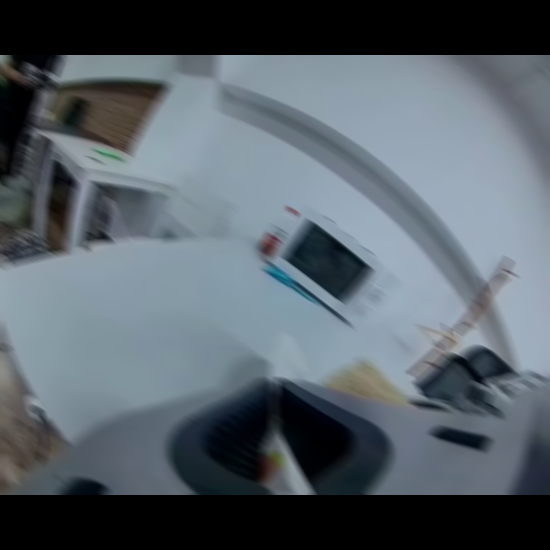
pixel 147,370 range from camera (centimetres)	12
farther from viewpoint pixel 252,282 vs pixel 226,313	pixel 252,282
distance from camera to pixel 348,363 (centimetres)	37
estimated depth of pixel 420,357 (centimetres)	104
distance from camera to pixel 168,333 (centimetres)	17
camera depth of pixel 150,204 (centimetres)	103
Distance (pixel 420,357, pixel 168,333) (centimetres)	160
